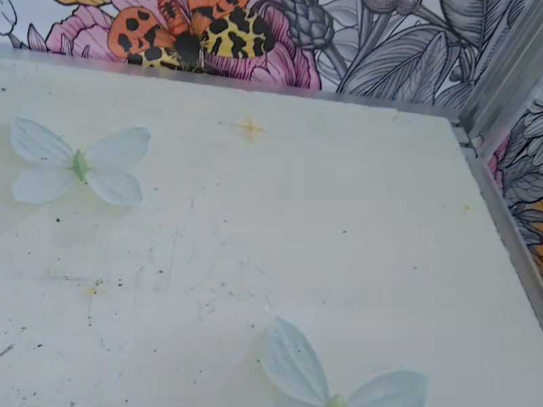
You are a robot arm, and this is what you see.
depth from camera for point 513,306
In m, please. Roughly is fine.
0.34 metres

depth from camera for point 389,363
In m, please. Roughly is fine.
0.28 metres

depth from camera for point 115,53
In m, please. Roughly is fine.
0.45 metres

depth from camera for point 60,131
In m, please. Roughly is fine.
0.34 metres

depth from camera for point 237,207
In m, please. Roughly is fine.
0.33 metres

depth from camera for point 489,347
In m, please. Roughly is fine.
0.31 metres

